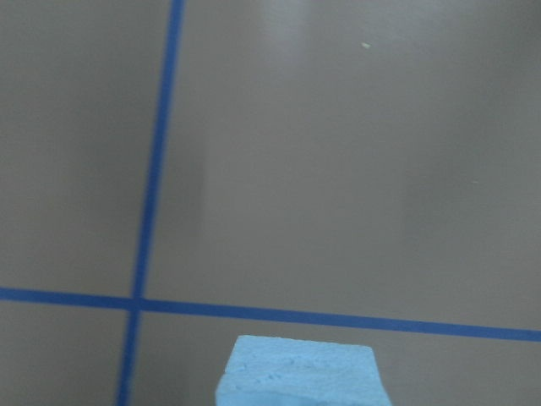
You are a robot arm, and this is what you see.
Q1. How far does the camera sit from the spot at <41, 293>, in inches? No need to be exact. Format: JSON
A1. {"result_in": 12}

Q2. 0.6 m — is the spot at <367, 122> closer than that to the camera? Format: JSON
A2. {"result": true}

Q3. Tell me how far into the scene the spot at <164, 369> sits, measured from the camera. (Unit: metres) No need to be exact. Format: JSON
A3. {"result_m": 0.32}

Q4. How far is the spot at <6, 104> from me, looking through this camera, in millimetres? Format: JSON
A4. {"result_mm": 295}

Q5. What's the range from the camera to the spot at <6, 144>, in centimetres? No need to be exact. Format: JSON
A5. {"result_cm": 30}

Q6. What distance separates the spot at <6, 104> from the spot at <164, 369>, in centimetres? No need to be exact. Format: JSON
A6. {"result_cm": 24}

